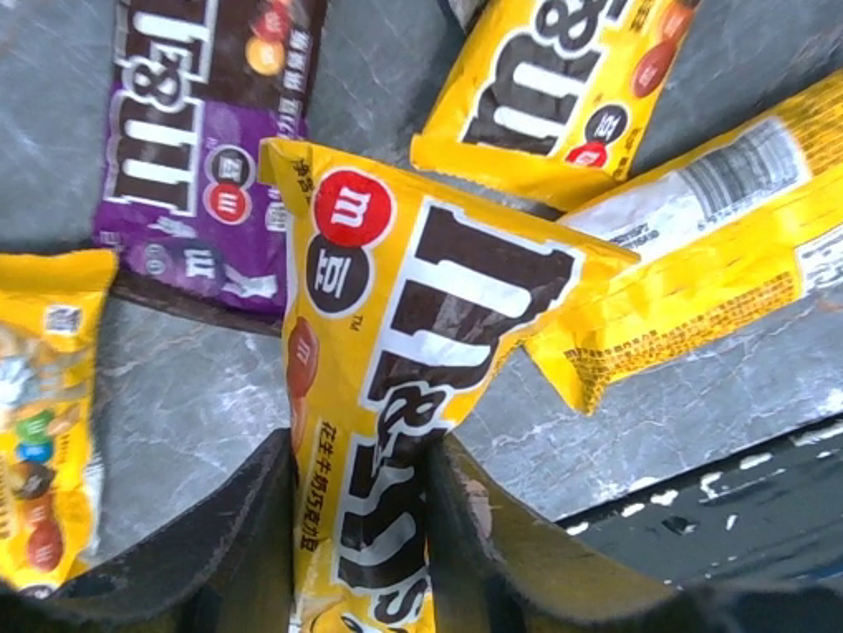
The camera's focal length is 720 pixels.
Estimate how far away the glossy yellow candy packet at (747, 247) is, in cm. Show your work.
Physical size ≈ 5.1 cm
Edges: (699, 150), (777, 307)
Apparent size = sqrt((777 - 699)^2 + (307 - 150)^2) = 175 px
Depth = focal length * physical size / apparent size = 720 * 5.1 / 175 = 21.0 cm
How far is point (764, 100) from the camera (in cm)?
20.6
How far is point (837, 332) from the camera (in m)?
0.23
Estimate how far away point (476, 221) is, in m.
0.11
